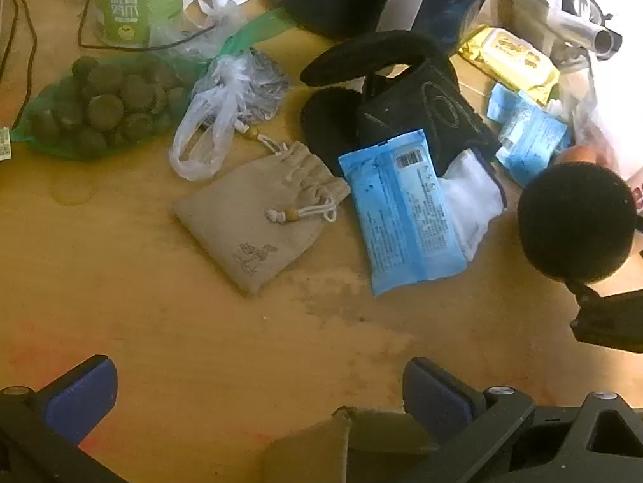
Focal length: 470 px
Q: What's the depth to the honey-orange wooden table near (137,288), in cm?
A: 35.4 cm
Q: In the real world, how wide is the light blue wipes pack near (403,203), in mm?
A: 75 mm
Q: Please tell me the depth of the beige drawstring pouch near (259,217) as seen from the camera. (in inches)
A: 15.2 in
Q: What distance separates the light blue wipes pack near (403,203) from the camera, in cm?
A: 38.0 cm
